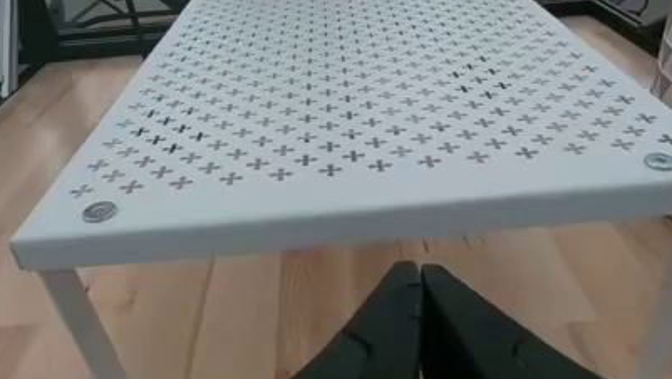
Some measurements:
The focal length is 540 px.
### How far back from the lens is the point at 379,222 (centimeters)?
15.8

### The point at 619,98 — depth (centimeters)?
20.2

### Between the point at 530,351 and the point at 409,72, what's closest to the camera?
point at 530,351

